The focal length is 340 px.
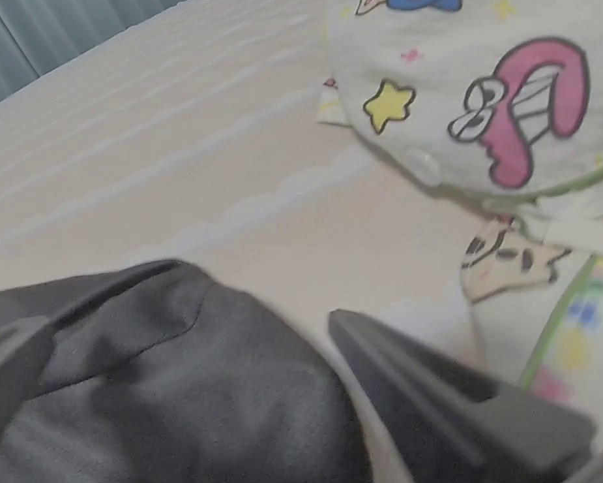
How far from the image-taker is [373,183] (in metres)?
0.149

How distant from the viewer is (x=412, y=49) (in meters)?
0.119

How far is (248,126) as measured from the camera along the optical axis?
0.670 feet

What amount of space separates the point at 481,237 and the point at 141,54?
53.7 centimetres

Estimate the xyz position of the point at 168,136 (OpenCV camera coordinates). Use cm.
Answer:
(-9.4, -7.4, 22.3)

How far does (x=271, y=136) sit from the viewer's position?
189 millimetres

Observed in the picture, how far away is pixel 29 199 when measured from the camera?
0.709 feet

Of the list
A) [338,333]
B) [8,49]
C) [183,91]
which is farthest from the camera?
[8,49]

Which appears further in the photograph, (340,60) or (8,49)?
(8,49)

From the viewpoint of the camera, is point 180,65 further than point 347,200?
Yes

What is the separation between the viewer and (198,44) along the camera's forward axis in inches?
14.44

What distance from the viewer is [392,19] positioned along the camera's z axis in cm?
11.9

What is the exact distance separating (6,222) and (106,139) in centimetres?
11.3

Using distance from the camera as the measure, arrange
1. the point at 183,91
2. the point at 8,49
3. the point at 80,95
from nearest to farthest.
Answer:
the point at 183,91
the point at 80,95
the point at 8,49

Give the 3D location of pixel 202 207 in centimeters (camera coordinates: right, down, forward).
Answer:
(-4.9, -1.6, 16.5)

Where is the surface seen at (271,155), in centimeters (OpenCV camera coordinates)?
(-1.5, -4.5, 17.8)

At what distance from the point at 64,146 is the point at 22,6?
118.3 centimetres

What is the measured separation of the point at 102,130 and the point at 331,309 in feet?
0.900

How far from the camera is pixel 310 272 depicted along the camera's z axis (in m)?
0.129

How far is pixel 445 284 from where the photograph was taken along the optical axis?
0.369ft

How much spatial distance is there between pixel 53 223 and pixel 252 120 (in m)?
0.152

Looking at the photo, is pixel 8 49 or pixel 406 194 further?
pixel 8 49

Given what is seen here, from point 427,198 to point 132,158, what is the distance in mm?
190
